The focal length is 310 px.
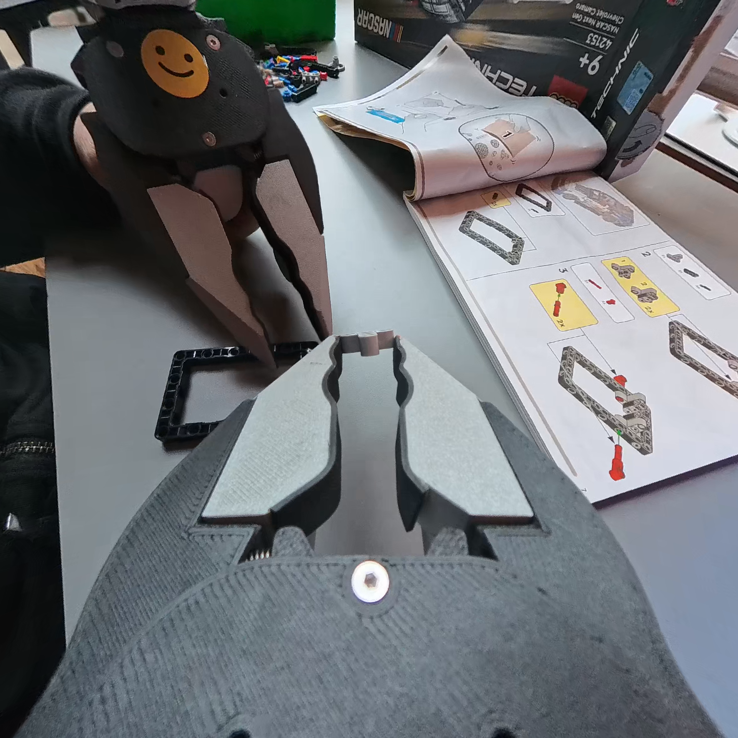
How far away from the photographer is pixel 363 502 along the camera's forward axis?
156 millimetres

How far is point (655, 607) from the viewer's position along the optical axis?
136 mm

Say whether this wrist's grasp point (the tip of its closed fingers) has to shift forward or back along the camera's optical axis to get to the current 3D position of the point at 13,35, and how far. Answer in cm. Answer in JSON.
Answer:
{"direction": "forward", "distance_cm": 45.5}

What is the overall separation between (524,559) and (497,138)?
1.017ft

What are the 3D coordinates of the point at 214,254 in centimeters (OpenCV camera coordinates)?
(-7.7, -5.7, 15.4)

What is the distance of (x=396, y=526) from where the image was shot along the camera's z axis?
0.495ft

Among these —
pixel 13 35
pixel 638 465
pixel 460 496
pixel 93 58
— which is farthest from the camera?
pixel 13 35

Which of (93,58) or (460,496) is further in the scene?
(93,58)

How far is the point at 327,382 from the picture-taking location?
103 millimetres

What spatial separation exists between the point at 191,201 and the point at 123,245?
15.1 centimetres

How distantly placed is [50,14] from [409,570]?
0.99 m

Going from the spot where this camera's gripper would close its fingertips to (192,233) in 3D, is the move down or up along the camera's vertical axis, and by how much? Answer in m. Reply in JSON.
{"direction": "up", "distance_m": 0.051}

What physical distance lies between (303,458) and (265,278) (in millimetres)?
190

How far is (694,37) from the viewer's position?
211 millimetres

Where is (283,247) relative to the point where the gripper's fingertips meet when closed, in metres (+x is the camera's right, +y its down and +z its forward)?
(-0.047, -0.053, 0.019)

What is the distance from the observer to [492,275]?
23.0cm

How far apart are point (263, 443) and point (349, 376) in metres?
0.11

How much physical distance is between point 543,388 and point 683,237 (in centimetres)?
21.7

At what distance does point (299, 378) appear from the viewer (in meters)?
0.10

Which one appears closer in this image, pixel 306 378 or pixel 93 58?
pixel 306 378

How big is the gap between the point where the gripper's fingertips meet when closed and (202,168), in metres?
0.12

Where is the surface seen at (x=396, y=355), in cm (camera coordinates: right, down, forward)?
(1.1, -0.5, 12.4)

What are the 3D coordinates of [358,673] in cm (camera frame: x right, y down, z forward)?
(-0.1, 4.0, 4.1)

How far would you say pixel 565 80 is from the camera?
0.997 ft

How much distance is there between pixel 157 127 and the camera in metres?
0.14

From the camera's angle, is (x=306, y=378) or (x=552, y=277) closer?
(x=306, y=378)

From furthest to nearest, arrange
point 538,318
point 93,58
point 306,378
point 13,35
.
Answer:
point 13,35 > point 538,318 > point 93,58 > point 306,378
